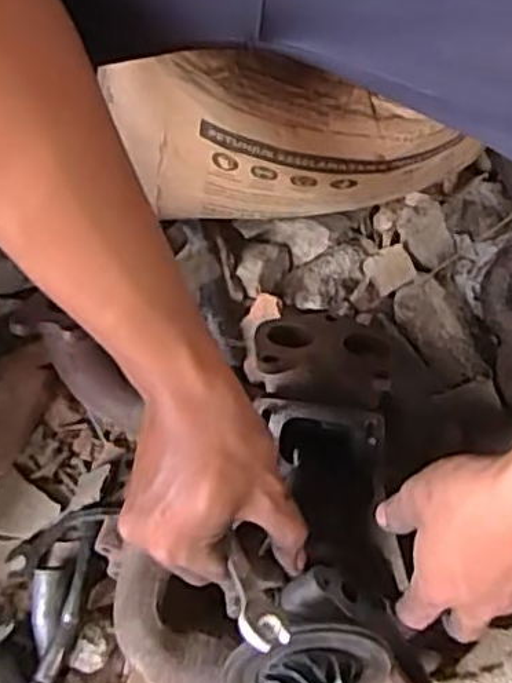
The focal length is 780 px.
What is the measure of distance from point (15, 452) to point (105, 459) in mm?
69

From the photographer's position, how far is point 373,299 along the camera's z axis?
654 mm

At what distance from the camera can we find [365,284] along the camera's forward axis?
0.654 m

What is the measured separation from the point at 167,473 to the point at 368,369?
0.196 metres

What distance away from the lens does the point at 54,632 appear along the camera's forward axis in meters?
0.572

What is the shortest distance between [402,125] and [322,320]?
0.163 meters

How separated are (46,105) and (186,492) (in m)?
0.203

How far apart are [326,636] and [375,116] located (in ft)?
1.041

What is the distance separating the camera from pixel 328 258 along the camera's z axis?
658mm

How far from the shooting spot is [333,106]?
0.495m

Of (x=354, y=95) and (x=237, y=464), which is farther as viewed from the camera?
(x=354, y=95)

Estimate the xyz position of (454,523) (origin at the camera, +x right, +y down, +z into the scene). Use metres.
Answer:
(0.096, 0.087, 0.378)

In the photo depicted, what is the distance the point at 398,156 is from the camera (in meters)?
0.513

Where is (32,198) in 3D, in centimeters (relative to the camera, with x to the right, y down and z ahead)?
(-9.4, -6.1, 33.1)

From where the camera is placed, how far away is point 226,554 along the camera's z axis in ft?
1.423

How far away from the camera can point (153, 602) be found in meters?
0.512

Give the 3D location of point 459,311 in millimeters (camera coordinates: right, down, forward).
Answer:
(168, -26, 630)

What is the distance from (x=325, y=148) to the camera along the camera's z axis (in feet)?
1.672

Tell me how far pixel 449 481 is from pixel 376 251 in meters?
0.305

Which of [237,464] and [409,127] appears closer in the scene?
[237,464]
